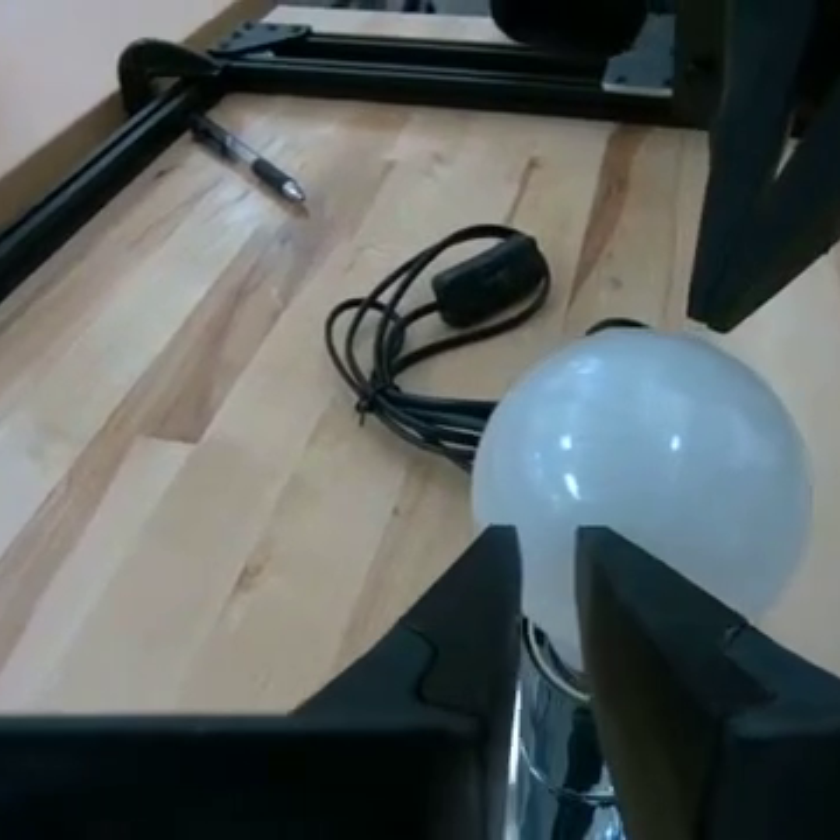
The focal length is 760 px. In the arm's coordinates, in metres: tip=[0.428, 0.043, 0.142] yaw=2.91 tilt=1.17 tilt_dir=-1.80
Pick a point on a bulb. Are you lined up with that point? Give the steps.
Bulb: pixel (642, 444)
Spot straight below the gripper: (547, 585)
Offset right in the picture ≈ 0.015 m
Offset up in the picture ≈ 0.020 m
Picture right, in the arm's axes = (cos(yaw), sin(yaw)) = (cos(2.91), sin(2.91)) = (-0.973, 0.230)
Picture up, in the arm's axes = (-sin(yaw), cos(yaw)) = (-0.230, -0.973)
Move = offset right × picture right + offset up × picture up = 0.015 × (-0.973, 0.230) + 0.020 × (-0.230, -0.973) = (-0.019, -0.016) m
Goal = tip + move = (0.428, 0.043) + (-0.019, -0.016) = (0.409, 0.027) m
Length of the move = √((-0.019)² + (-0.016)²) = 0.025 m
Lined up (within 0.02 m)? 0.025 ≥ 0.02, so no
